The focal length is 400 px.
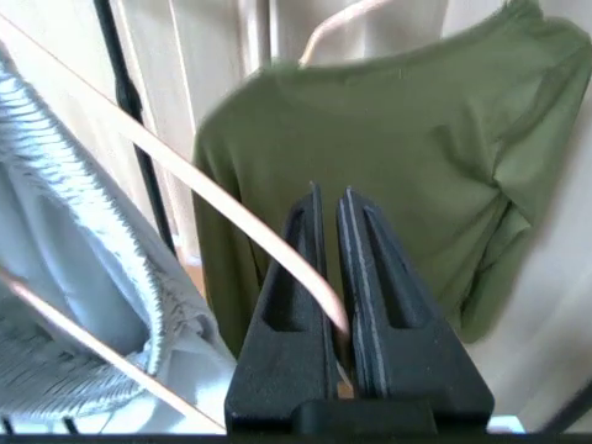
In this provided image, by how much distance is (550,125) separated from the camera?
1.248 ft

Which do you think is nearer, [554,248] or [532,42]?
[532,42]

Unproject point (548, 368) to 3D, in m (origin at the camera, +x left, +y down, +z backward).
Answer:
(-0.519, 0.302, -0.817)

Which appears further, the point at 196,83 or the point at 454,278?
the point at 196,83

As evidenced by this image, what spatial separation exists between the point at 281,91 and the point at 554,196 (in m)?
0.430

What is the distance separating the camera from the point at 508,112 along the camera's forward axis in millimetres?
365

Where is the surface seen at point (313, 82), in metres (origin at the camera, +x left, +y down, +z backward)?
(-0.015, -0.125, -0.356)

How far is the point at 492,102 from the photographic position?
0.359m

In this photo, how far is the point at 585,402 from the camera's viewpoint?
454 mm

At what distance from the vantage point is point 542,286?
0.679 metres

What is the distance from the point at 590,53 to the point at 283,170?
0.289 m

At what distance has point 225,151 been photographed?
37.2cm

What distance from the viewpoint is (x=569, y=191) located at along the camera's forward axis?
0.541 metres

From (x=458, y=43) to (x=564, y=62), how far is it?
9.6 centimetres

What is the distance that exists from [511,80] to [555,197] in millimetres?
288

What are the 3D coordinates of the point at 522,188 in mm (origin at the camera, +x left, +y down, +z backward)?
(-238, -36, -419)

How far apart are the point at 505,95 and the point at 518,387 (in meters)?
0.811

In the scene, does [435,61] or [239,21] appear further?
[239,21]

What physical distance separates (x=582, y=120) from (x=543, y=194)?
0.125 meters

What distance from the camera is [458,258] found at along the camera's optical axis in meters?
0.507

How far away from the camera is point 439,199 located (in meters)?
0.440

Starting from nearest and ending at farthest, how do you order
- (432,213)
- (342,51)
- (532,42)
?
(532,42)
(432,213)
(342,51)

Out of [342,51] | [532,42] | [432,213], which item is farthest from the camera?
[342,51]
